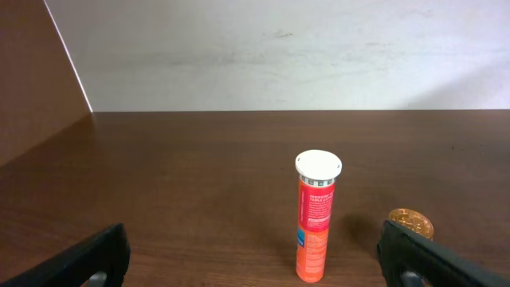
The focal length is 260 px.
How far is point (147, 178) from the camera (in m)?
0.42
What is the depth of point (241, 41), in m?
0.56
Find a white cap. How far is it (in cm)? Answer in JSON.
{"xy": [317, 163], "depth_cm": 18.8}
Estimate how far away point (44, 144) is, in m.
0.56
